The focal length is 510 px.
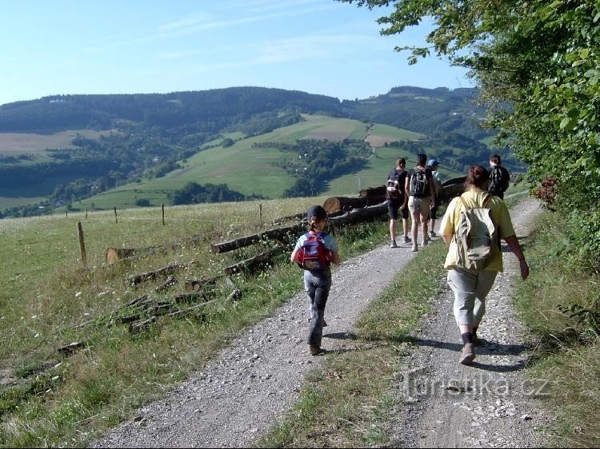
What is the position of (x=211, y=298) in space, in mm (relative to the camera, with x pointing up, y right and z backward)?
(-1406, -1679, -9781)

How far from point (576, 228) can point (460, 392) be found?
12.4 feet

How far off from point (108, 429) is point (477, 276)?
4.04 metres

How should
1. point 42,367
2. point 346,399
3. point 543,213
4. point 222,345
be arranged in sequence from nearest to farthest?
point 346,399 < point 222,345 < point 42,367 < point 543,213

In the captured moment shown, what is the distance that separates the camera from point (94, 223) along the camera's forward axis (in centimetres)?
2922

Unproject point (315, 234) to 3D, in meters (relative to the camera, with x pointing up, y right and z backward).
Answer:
(-0.12, 0.19, -6.21)

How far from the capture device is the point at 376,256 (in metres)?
11.7

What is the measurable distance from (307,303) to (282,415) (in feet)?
12.7

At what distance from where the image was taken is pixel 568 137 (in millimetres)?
5797

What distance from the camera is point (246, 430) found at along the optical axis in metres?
4.55

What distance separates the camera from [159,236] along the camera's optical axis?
63.6ft

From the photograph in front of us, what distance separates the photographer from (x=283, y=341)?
22.7ft

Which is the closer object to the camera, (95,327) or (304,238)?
(304,238)

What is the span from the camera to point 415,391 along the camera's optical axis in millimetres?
4875

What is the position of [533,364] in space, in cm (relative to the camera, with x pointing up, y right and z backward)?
(-145, 242, -533)

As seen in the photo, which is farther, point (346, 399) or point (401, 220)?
point (401, 220)

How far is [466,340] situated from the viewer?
544 cm

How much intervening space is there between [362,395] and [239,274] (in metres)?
6.24

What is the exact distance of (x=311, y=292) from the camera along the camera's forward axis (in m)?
6.35

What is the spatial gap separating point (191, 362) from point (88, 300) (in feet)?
21.4

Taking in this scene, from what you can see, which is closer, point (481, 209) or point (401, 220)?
point (481, 209)

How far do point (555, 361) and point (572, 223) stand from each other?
2842 mm

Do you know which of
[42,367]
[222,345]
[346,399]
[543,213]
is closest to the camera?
[346,399]
